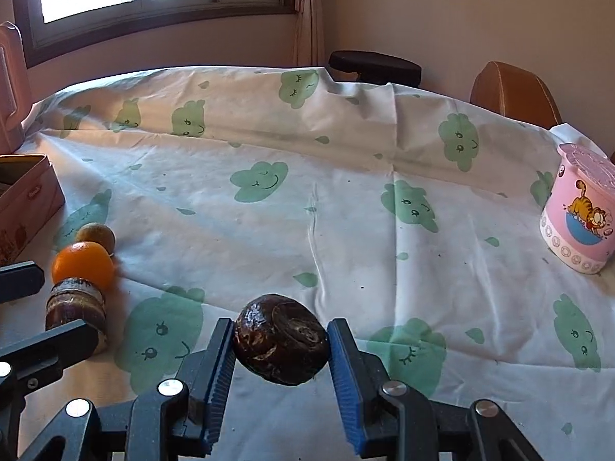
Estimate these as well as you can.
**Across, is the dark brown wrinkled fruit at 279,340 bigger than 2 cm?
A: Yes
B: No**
A

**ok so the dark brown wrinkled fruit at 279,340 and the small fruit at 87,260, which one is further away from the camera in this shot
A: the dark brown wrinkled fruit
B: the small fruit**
B

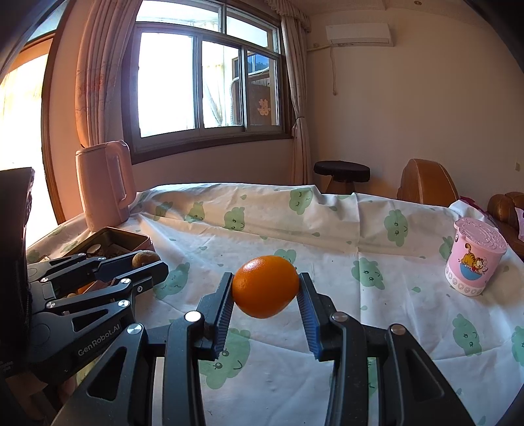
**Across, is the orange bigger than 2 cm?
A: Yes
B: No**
A

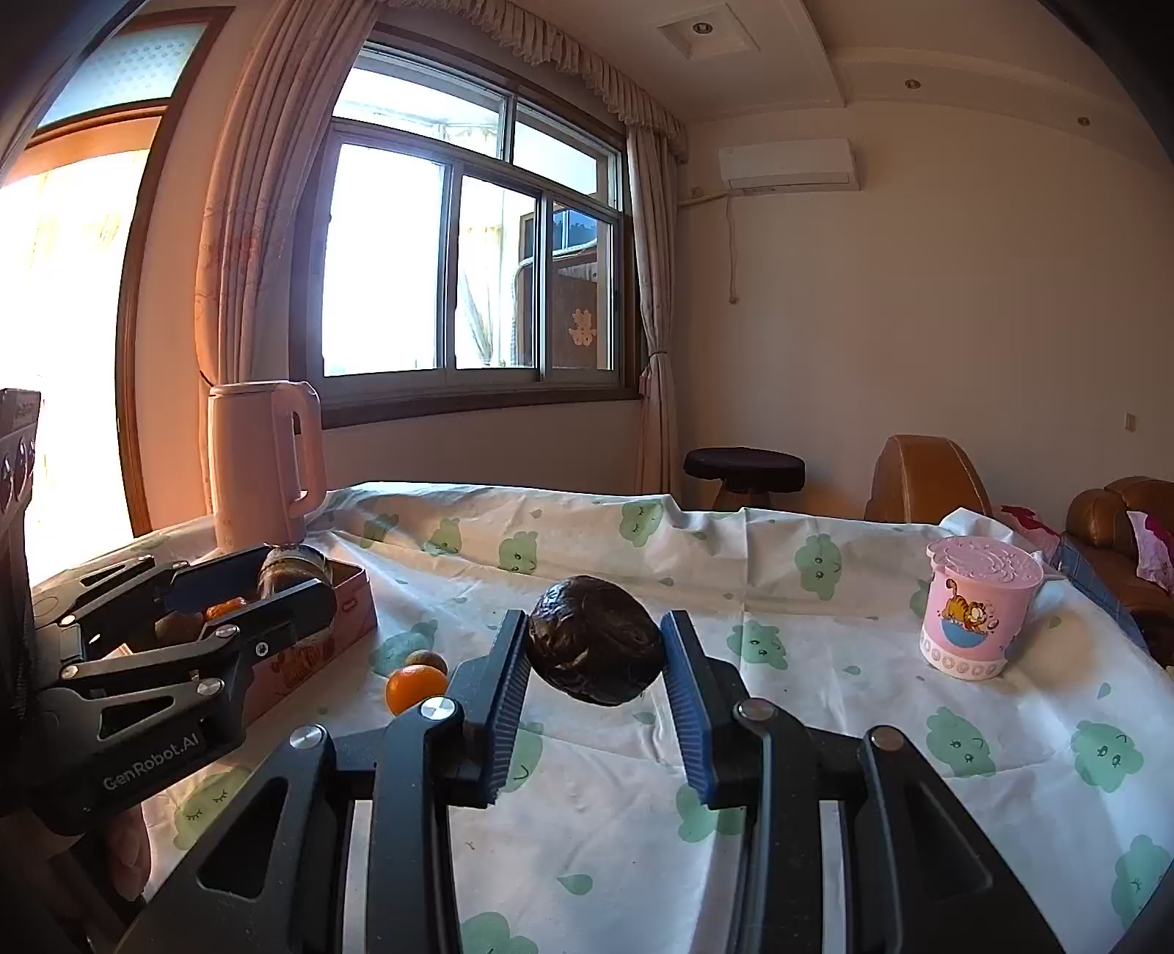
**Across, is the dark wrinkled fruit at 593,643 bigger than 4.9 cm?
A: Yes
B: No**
B

